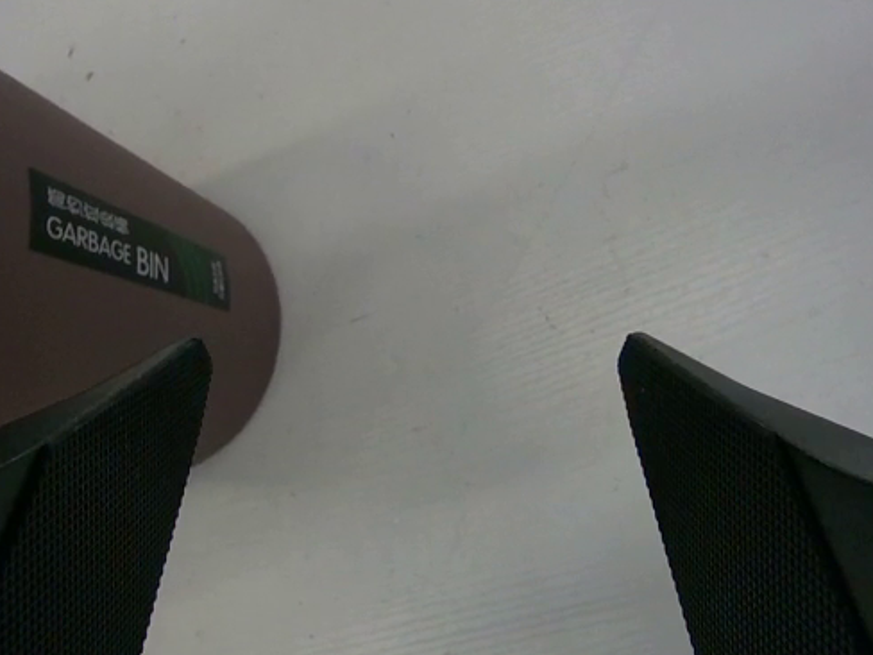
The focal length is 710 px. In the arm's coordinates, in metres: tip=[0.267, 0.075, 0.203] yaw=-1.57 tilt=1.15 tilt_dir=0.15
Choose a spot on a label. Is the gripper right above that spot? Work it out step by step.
Label: at (77, 228)
Going straight down, the gripper lands at: (550, 391)
Offset right in the picture ≈ -0.126 m
Offset up in the picture ≈ 0.045 m
Picture right, in the arm's axes = (cos(yaw), sin(yaw)) = (cos(-1.57), sin(-1.57)) = (0.001, -1.000)
Picture up, in the arm's axes = (-sin(yaw), cos(yaw)) = (1.000, 0.001)
Move = offset right × picture right + offset up × picture up = -0.126 × (0.001, -1.000) + 0.045 × (1.000, 0.001) = (0.045, 0.126) m
New position = tip + move = (0.267, 0.075) + (0.045, 0.126) = (0.312, 0.201) m
Length of the move = √(0.045² + 0.126²) = 0.134 m
Lined up (within 0.02 m)? 0.134 ≥ 0.02, so no
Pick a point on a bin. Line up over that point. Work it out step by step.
Bin: at (18, 262)
Going straight down, the gripper lands at: (550, 391)
Offset right in the picture ≈ -0.122 m
Offset up in the picture ≈ 0.028 m
Picture right, in the arm's axes = (cos(yaw), sin(yaw)) = (cos(-1.57), sin(-1.57)) = (0.001, -1.000)
Picture up, in the arm's axes = (-sin(yaw), cos(yaw)) = (1.000, 0.001)
Move = offset right × picture right + offset up × picture up = -0.122 × (0.001, -1.000) + 0.028 × (1.000, 0.001) = (0.028, 0.122) m
New position = tip + move = (0.267, 0.075) + (0.028, 0.122) = (0.295, 0.197) m
Length of the move = √(0.028² + 0.122²) = 0.125 m
Lined up before moving (within 0.02 m)? 0.125 ≥ 0.02, so no
